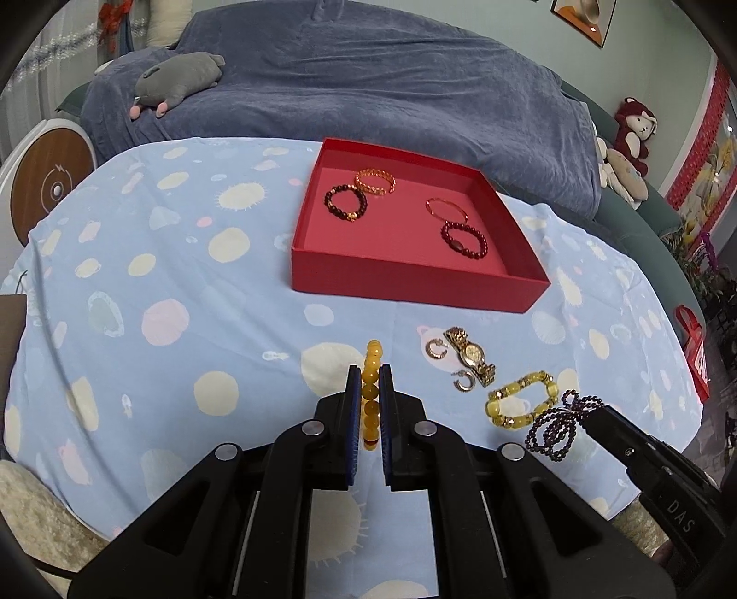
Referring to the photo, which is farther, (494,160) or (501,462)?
(494,160)

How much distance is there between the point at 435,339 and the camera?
0.756ft

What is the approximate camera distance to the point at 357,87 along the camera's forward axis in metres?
0.936

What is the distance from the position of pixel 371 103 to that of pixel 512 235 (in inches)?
32.79

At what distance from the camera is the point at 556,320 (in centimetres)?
27.7

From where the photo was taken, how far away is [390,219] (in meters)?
0.330

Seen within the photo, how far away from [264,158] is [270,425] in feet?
1.261

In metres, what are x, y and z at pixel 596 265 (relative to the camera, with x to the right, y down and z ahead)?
(0.420, -0.062, 0.397)

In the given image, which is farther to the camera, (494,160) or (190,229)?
(494,160)

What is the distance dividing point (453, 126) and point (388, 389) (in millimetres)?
1068

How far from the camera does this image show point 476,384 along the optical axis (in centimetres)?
21.4

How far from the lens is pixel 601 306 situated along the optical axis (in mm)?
322

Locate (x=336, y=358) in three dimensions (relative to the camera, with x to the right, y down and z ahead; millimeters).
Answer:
(-24, 44, 205)

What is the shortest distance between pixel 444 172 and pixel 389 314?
0.887 ft

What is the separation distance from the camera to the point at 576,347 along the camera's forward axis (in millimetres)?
256

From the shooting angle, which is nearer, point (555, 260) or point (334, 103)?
point (555, 260)

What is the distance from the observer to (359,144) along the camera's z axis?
354 millimetres

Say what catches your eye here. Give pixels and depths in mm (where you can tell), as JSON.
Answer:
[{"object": "amber yellow bead bracelet", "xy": [371, 363]}, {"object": "gold watch", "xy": [472, 355], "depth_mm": 224}, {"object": "blue-grey cover", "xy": [368, 91], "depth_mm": 924}, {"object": "grey plush toy", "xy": [180, 79]}, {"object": "light blue spotted cloth", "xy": [184, 277], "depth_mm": 220}, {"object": "pale yellow bracelet", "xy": [520, 400]}]
